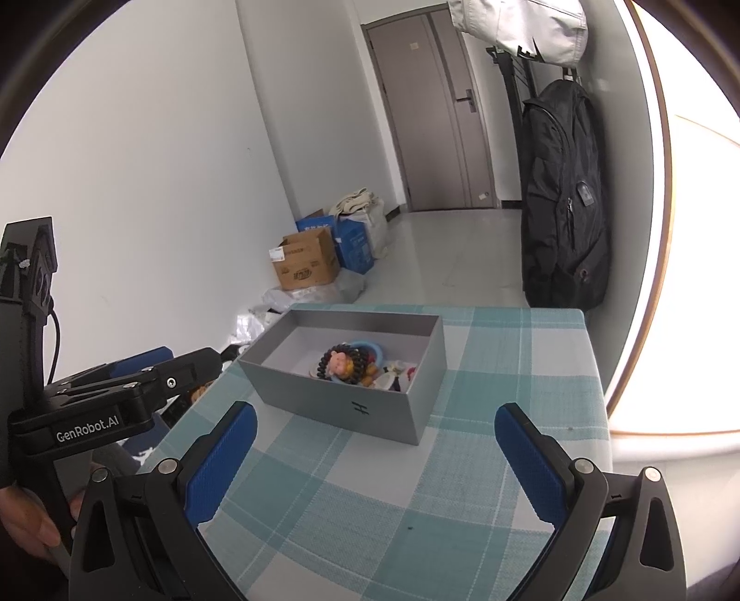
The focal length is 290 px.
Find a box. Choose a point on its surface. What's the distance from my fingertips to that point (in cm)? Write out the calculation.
Where the fingertips would meet: pixel (379, 399), depth ~ 12.9 cm
Box: pixel (342, 397), depth ~ 20.9 cm
Ahead = object depth - fingertip depth = 20.9 - 12.9 = 8.0 cm
Right of the fingertips ~ -2.7 cm
Down from the fingertips ~ 2.1 cm
Straight-line distance = sqrt(ahead**2 + right**2 + down**2) = sqrt(8.0**2 + (-2.7)**2 + 2.1**2) = 8.7 cm
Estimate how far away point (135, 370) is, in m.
0.148
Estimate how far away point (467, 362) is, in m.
0.276
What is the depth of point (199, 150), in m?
0.849
